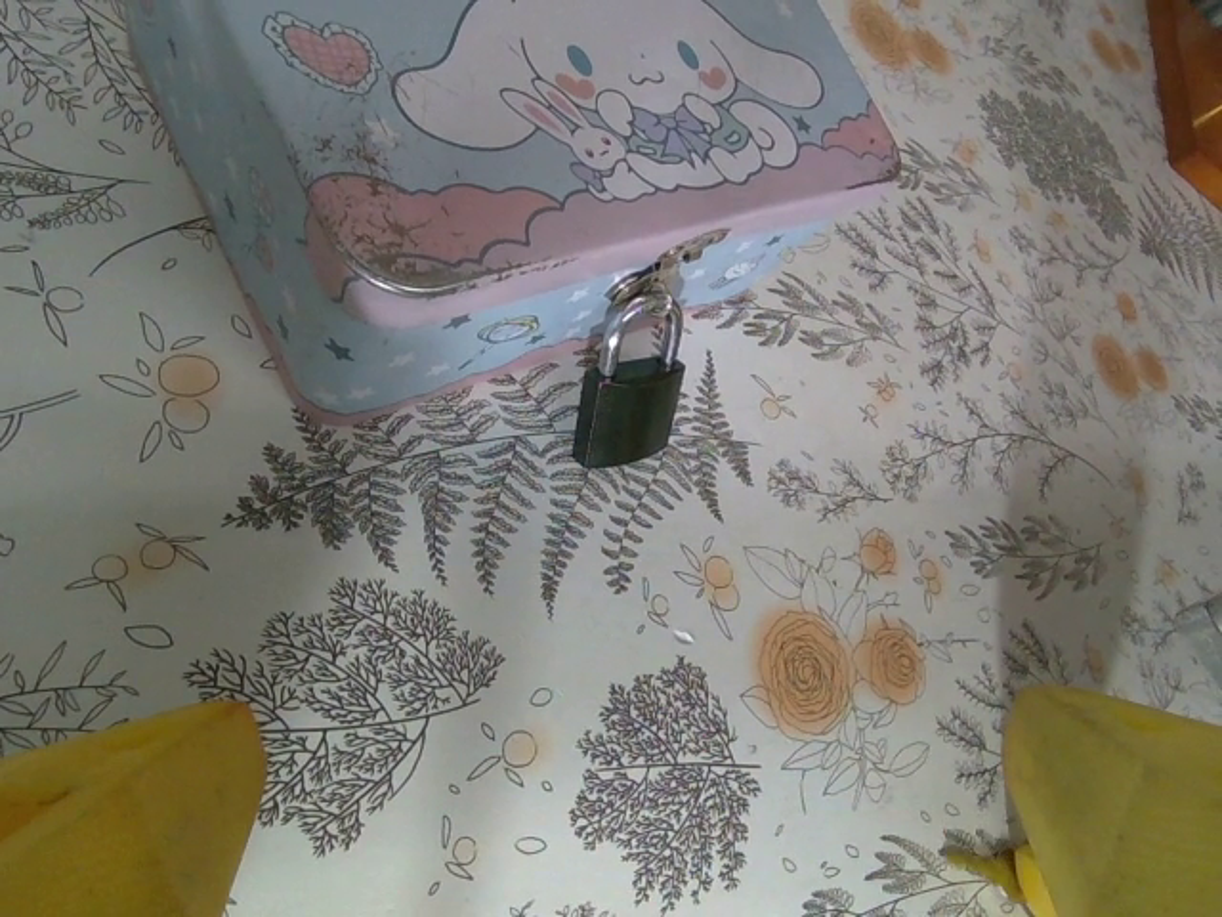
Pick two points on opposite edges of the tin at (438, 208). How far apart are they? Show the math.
True size ~ 16.7 cm
Edge pixels: (207, 208), (844, 208)
Size in the image = 844 - 207 = 637 px
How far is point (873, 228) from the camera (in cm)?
33.2
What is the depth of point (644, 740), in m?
0.204
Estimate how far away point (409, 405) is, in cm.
20.0
